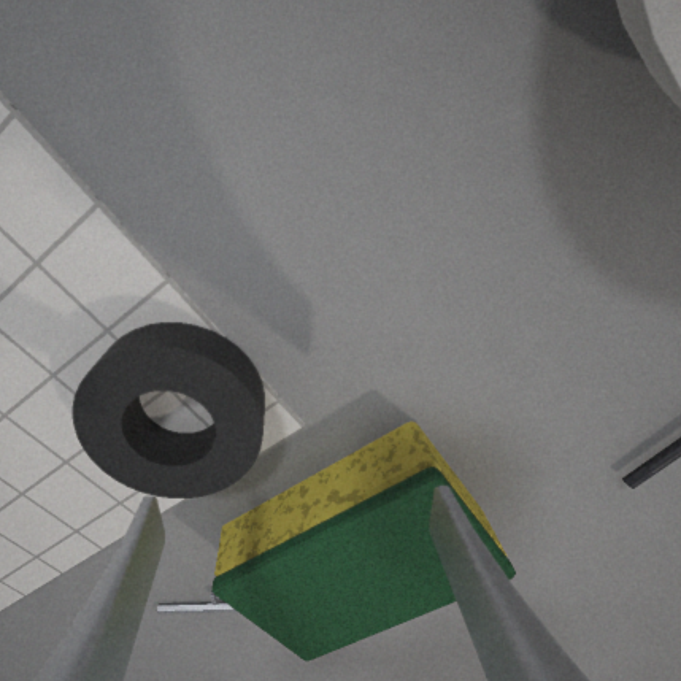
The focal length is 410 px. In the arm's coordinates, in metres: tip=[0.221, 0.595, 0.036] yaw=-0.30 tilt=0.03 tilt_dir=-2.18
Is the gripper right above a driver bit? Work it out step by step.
Driver bit: pixel (194, 608)
Where the gripper would land: (292, 396)
Error right in the picture: about -0.057 m
Error up in the picture: about -0.127 m
Picture right, in the arm's axes = (cos(yaw), sin(yaw)) = (cos(-0.30), sin(-0.30)) = (0.955, -0.296)
Picture up, in the arm's axes = (-sin(yaw), cos(yaw)) = (0.296, 0.955)
Move = error right * picture right + error up * picture up = -0.057 * (0.955, -0.296) + (-0.127) * (0.296, 0.955) = (-0.092, -0.104) m
Target = tip + move = (0.221, 0.595) + (-0.092, -0.104) = (0.129, 0.491) m
Distance to move = sqrt((-0.092)^2 + (-0.104)^2) = 0.139 m
Lined up (within 0.02 m)? 0.139 >= 0.02, so no
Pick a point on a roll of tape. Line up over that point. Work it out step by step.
Roll of tape: pixel (161, 448)
Where the gripper would land: (292, 396)
Error right in the picture: about -0.051 m
Error up in the picture: about -0.013 m
Picture right, in the arm's axes = (cos(yaw), sin(yaw)) = (cos(-0.30), sin(-0.30)) = (0.955, -0.296)
Picture up, in the arm's axes = (-sin(yaw), cos(yaw)) = (0.296, 0.955)
Move = error right * picture right + error up * picture up = -0.051 * (0.955, -0.296) + (-0.013) * (0.296, 0.955) = (-0.053, 0.003) m
Target = tip + move = (0.221, 0.595) + (-0.053, 0.003) = (0.168, 0.598) m
Distance to move = sqrt((-0.053)^2 + 0.003^2) = 0.053 m
Lined up before the move (within 0.02 m)? 0.053 >= 0.02, so no
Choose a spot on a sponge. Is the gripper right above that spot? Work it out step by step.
Sponge: pixel (346, 548)
Where the gripper would land: (292, 396)
Error right in the picture: about 0.017 m
Error up in the picture: about -0.046 m
Picture right, in the arm's axes = (cos(yaw), sin(yaw)) = (cos(-0.30), sin(-0.30)) = (0.955, -0.296)
Picture up, in the arm's axes = (-sin(yaw), cos(yaw)) = (0.296, 0.955)
Move = error right * picture right + error up * picture up = 0.017 * (0.955, -0.296) + (-0.046) * (0.296, 0.955) = (0.003, -0.049) m
Target = tip + move = (0.221, 0.595) + (0.003, -0.049) = (0.224, 0.546) m
Distance to move = sqrt(0.003^2 + (-0.049)^2) = 0.049 m
Lined up (within 0.02 m)? 0.049 >= 0.02, so no
